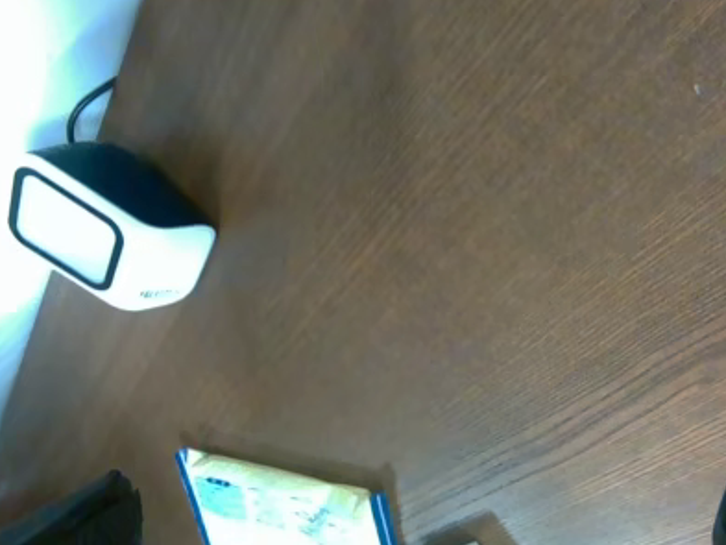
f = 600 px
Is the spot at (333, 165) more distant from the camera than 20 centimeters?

yes

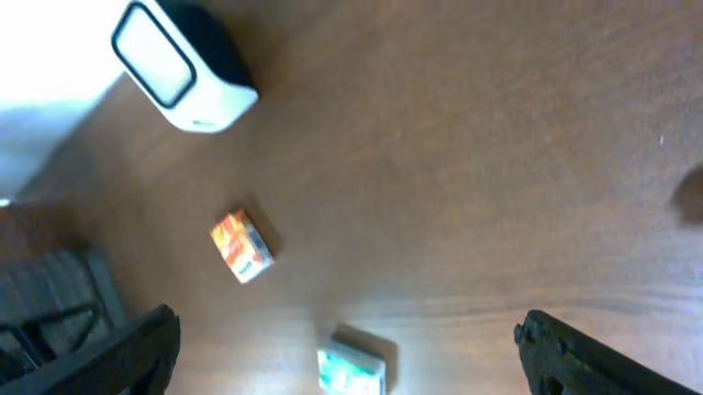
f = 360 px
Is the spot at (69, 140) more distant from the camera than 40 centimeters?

yes

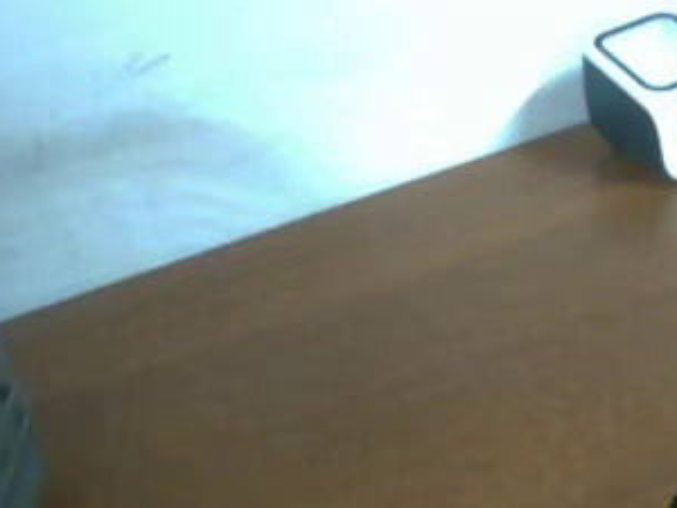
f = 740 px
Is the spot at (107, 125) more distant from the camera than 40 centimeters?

yes

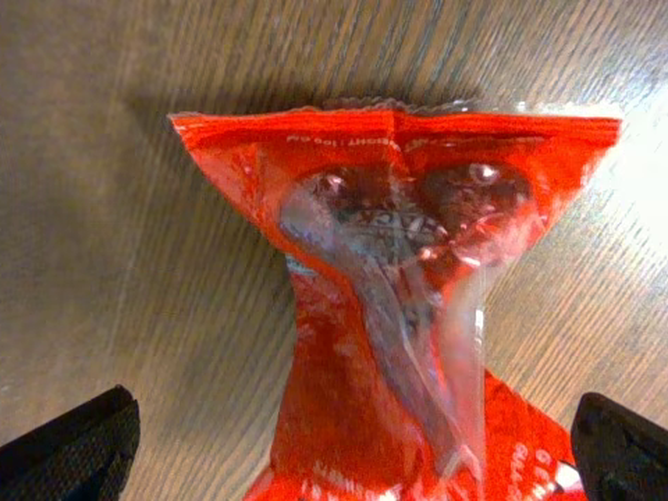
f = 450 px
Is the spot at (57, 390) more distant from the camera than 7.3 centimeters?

yes

